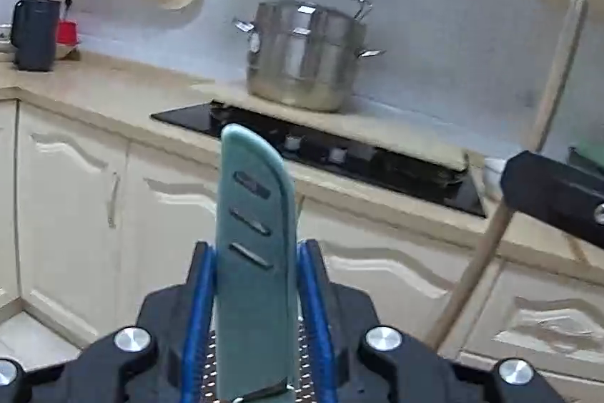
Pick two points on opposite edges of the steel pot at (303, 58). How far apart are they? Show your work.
Real size ≈ 28.6 cm
Edge pixels: (247, 70), (363, 39)
Size in the image = sqrt((363 - 247)^2 + (70 - 39)^2) = 120 px
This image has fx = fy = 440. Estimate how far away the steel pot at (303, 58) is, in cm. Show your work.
Depth = focal length * real size / size in the image = 440 * 28.6 / 120 = 104.9 cm
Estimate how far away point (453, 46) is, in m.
1.157
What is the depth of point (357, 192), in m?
0.785
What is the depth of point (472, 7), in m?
1.112
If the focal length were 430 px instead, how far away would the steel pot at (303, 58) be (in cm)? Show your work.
Depth = focal length * real size / size in the image = 430 * 28.6 / 120 = 102.5 cm
